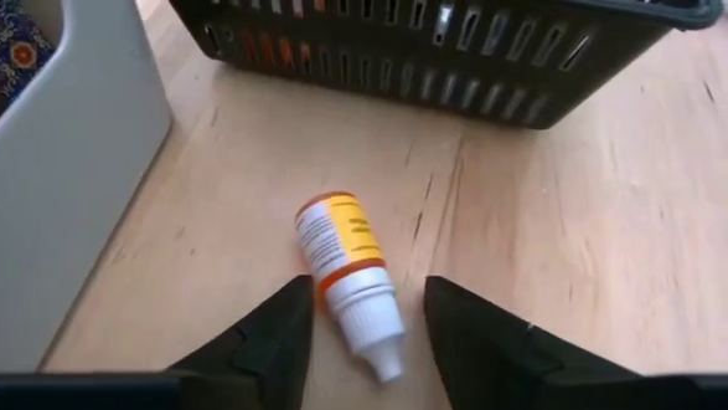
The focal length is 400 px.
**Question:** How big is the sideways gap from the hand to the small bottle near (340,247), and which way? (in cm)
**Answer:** About 0.9 centimetres to the left.

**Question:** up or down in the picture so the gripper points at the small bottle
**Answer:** Camera frame says up.

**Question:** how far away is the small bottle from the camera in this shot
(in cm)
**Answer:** About 10.2 centimetres from the camera.

